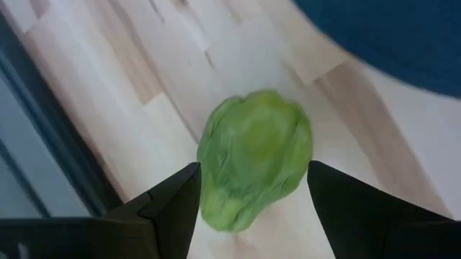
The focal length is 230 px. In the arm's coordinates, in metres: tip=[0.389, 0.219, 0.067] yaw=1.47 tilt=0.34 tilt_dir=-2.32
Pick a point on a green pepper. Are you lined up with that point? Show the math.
Green pepper: pixel (253, 154)
Spot straight below the gripper: (259, 164)
Offset right in the picture ≈ -0.003 m
Offset up in the picture ≈ 0.006 m
Picture right, in the arm's axes = (cos(yaw), sin(yaw)) = (cos(1.47), sin(1.47)) = (0.101, 0.995)
Picture up, in the arm's axes = (-sin(yaw), cos(yaw)) = (-0.995, 0.101)
Move = offset right × picture right + offset up × picture up = -0.003 × (0.101, 0.995) + 0.006 × (-0.995, 0.101) = (-0.006, -0.002) m
Goal = tip + move = (0.389, 0.219) + (-0.006, -0.002) = (0.383, 0.217) m
Distance to move = √((-0.006)² + (-0.002)²) = 0.006 m
Lined up (within 0.02 m)? 0.006 < 0.02, so yes
